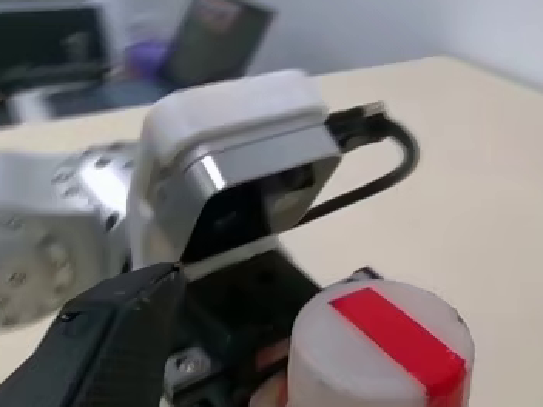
Prompt: Can you tell how far the spot at x=187, y=221 is from the camera? I need it in cm. Leave out the unit.
Response: 15.1

Prompt: Can you tell how far the spot at x=73, y=316 is from the camera? I need it in cm. Leave out the unit.
Response: 7.9

Prompt: Can you tell how far the spot at x=188, y=389 is from the camera? I need it in cm. Leave out the unit.
Response: 16.3

Prompt: Can you tell how far the spot at x=457, y=406 is from the camera? I need it in cm. Leave out the unit.
Response: 11.5

Prompt: Can you tell how far the spot at x=332, y=296 is from the camera? I need it in cm. Leave out the unit.
Response: 14.3

